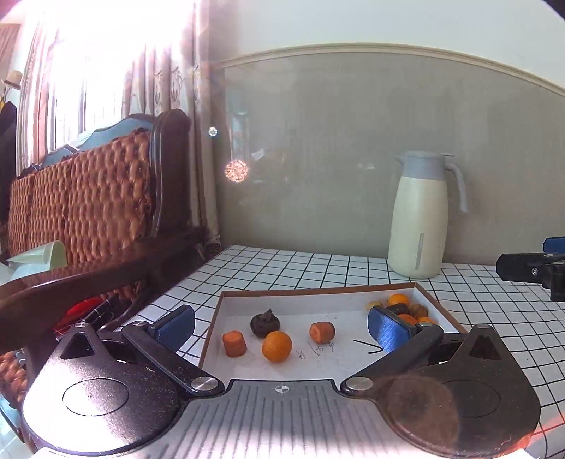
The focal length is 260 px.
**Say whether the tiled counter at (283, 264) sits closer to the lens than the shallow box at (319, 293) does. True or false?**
false

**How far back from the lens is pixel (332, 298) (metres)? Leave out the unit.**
0.416

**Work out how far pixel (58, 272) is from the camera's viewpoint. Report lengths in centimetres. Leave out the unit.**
35.5

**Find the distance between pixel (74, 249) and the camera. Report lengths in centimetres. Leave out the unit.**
70.5

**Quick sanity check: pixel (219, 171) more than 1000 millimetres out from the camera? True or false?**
false

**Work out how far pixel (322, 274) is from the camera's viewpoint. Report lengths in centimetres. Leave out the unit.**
57.6

